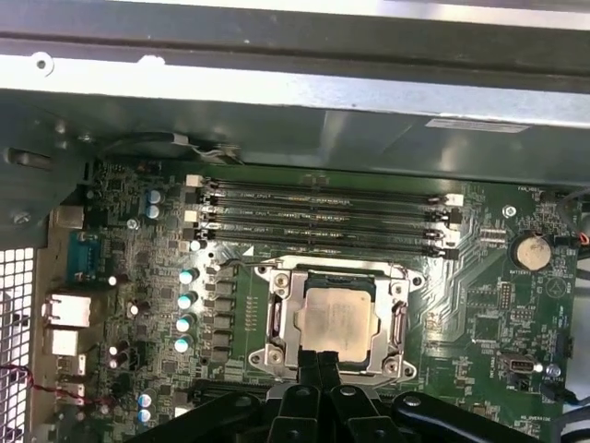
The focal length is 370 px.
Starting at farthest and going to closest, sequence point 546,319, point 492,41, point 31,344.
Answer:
point 546,319 > point 31,344 > point 492,41

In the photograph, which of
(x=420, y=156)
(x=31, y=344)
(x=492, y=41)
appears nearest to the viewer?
(x=492, y=41)

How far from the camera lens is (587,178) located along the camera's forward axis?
0.616 ft

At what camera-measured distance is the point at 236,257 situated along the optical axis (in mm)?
224

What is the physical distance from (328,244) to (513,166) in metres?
0.105

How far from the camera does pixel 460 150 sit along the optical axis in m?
0.151

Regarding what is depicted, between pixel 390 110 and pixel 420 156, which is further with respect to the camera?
pixel 420 156

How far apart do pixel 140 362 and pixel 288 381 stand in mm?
92

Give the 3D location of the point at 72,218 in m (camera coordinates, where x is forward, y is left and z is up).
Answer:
(0.201, 0.122, 0.004)

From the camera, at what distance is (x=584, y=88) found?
0.236 feet

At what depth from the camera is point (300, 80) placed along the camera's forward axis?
7.3 cm

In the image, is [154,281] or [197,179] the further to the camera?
[154,281]

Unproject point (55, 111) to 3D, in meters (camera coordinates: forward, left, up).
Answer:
(0.138, 0.090, 0.044)

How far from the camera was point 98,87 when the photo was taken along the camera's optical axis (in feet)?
0.245

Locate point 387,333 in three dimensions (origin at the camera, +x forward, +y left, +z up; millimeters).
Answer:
(216, -56, -64)

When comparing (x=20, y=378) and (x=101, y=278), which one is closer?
(x=20, y=378)

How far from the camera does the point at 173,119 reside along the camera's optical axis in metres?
0.147

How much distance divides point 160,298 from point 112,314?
0.032m

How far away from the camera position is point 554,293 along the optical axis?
0.220 meters

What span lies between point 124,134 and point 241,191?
7.4 centimetres

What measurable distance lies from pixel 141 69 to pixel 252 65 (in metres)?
0.023

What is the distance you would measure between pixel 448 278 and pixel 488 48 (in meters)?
0.174

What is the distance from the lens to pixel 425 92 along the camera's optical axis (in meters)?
0.073
